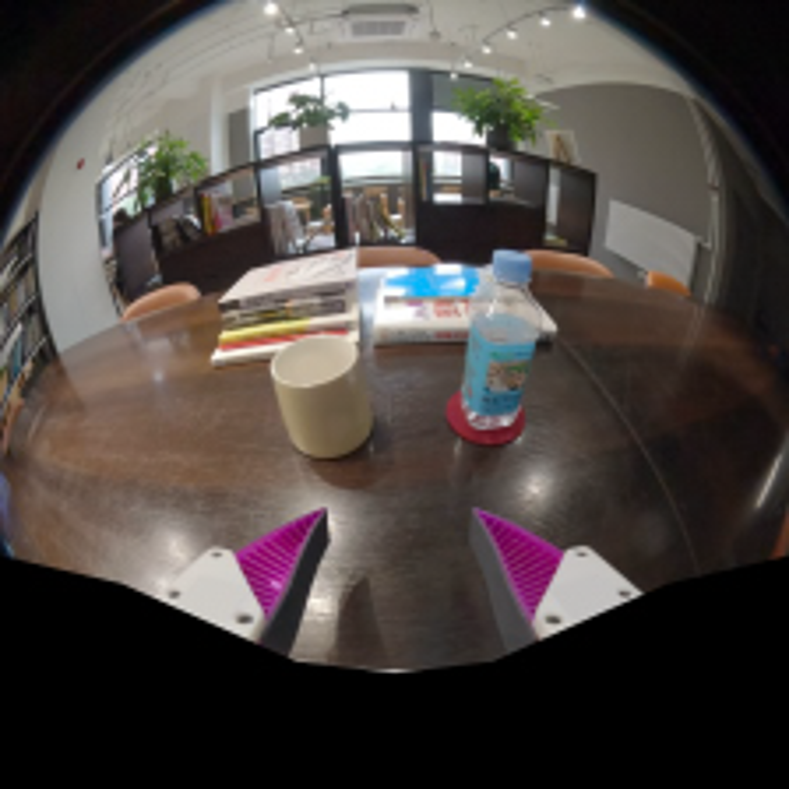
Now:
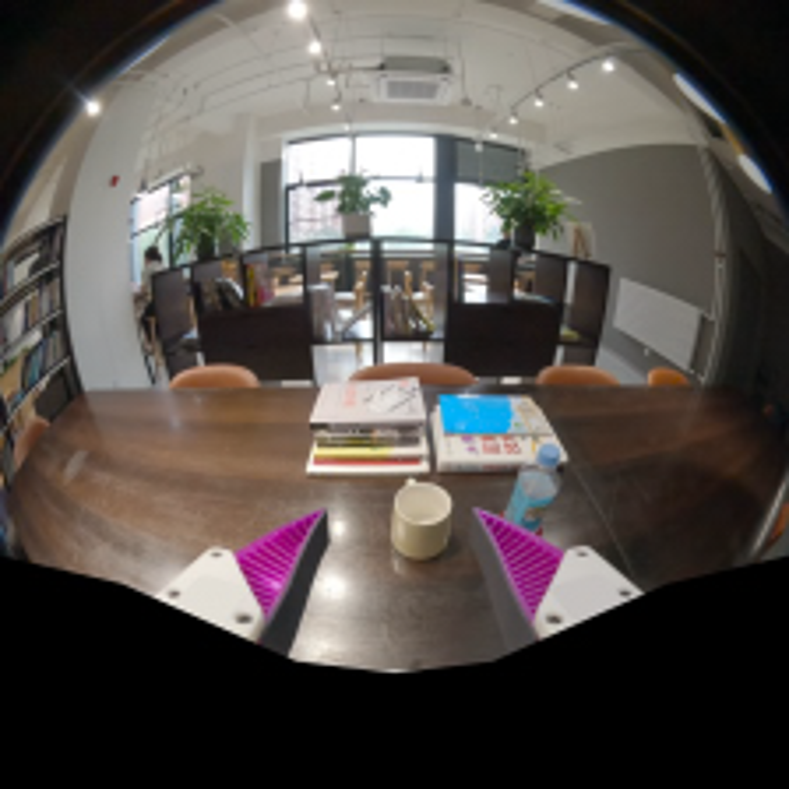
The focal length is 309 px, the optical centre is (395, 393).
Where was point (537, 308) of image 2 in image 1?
[516, 209]
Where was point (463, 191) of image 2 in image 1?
[440, 120]
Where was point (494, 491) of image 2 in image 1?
[452, 365]
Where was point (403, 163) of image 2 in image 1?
[375, 98]
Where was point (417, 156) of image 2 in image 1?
[390, 90]
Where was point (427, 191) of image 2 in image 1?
[403, 122]
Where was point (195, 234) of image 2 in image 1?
[152, 179]
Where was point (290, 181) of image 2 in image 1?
[258, 126]
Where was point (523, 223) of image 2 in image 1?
[496, 127]
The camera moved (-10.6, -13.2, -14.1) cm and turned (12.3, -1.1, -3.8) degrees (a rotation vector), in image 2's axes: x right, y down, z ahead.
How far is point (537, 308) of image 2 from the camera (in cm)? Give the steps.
Same point in image 1: (516, 209)
Lens distortion: too large to triangulate
Estimated depth ≈ 165.7 cm
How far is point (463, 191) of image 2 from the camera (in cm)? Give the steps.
Same point in image 1: (440, 120)
Lens distortion: too large to triangulate
Estimated depth ≈ 520.2 cm
